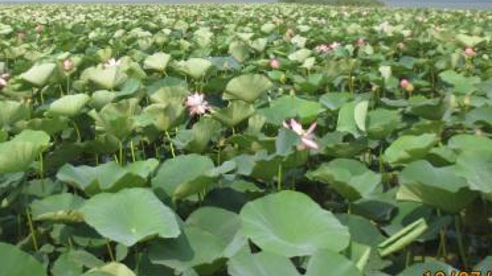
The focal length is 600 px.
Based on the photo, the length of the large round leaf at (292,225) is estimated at 0.4 m.
